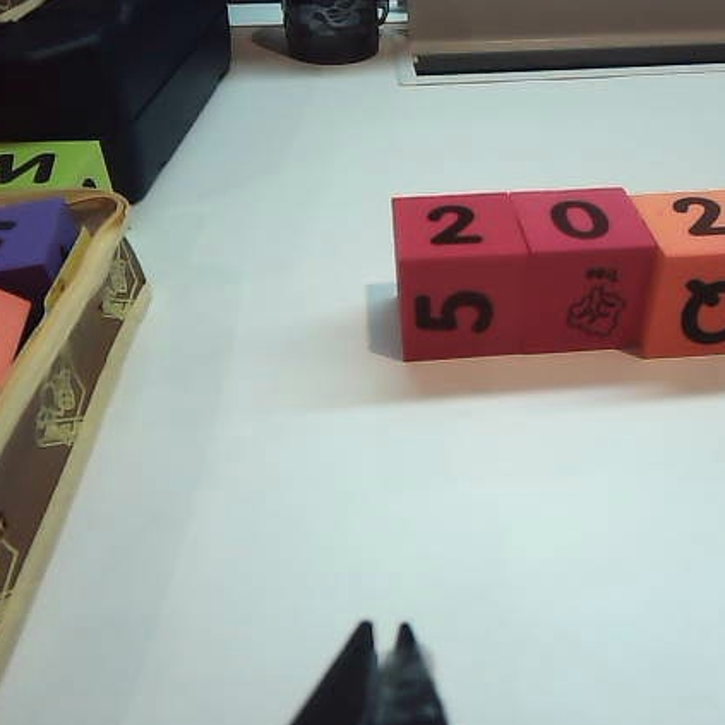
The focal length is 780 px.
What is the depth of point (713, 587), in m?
0.24
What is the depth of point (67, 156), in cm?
36.4
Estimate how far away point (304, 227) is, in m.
0.41
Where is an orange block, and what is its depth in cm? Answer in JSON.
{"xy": [724, 254], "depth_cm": 29.9}
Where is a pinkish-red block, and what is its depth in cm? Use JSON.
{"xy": [590, 240], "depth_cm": 30.5}
